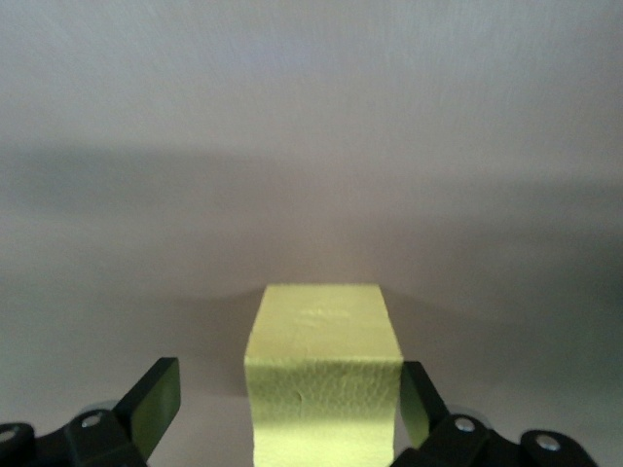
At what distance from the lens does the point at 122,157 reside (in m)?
0.17

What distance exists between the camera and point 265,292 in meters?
0.18

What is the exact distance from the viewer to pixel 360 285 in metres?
0.19

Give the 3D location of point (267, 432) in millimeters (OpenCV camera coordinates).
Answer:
(-19, 77, 148)

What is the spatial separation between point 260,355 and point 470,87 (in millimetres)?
139

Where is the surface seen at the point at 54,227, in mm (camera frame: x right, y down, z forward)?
(-129, -5, 185)

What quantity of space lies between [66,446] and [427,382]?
0.359 ft

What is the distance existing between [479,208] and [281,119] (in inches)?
3.97

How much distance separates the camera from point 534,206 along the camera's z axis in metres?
0.18

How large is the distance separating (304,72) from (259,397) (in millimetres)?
132

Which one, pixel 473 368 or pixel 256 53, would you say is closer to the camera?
pixel 256 53

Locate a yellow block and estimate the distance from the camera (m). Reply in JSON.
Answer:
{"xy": [321, 375], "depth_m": 0.138}

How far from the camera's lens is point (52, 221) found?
184 millimetres

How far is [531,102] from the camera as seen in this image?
161 millimetres

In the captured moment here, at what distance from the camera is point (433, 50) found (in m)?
0.15

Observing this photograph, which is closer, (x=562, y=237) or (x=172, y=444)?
(x=562, y=237)

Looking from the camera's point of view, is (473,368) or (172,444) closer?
(473,368)

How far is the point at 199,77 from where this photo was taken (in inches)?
6.32
